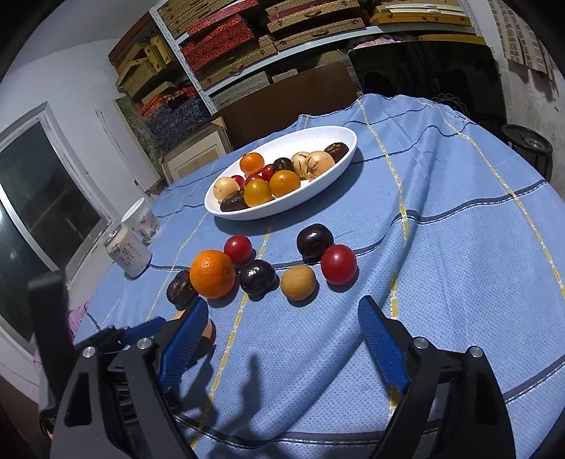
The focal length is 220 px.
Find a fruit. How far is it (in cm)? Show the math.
Location: (299, 279)
Endpoints: (283, 293), (313, 272)
Size in pixels = √((313 − 283)² + (293 − 272)²) = 37 px
Real size ≈ 2.9 cm
Depth = focal length × real size / size in pixels = 220 × 2.9 / 37 = 17.2 cm
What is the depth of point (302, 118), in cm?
52.1
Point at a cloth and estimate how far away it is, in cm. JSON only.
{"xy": [438, 209], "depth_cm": 16.6}
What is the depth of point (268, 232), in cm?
25.5
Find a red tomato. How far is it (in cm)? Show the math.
Location: (338, 258)
Endpoints: (333, 245), (344, 283)
Size in pixels = √((344 − 333)² + (283 − 245)²) = 40 px
Real size ≈ 3.0 cm
Depth = focal length × real size / size in pixels = 220 × 3.0 / 40 = 16.5 cm
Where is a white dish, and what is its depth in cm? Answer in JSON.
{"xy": [314, 139], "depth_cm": 37.3}
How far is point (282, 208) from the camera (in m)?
0.239
